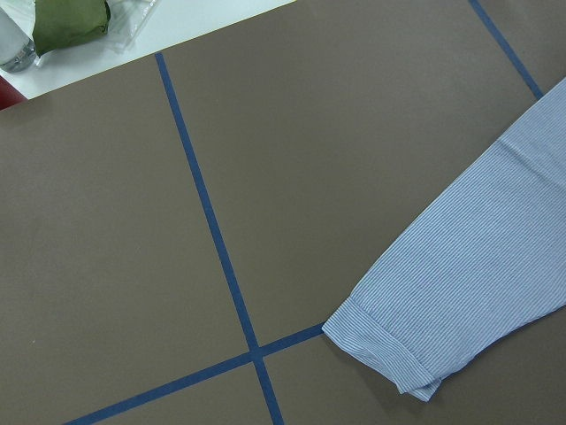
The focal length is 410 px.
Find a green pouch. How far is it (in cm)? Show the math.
Position in the image: (65, 22)
Edge pixels: (34, 27), (107, 27)
Size in pixels = 107 − 34 = 73 px
True size ≈ 11.4 cm
Depth = focal length × true size ÷ size in pixels = 410 × 11.4 ÷ 73 = 64.0 cm
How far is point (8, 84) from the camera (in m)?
0.570
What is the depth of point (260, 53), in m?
0.519
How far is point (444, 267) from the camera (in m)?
0.415
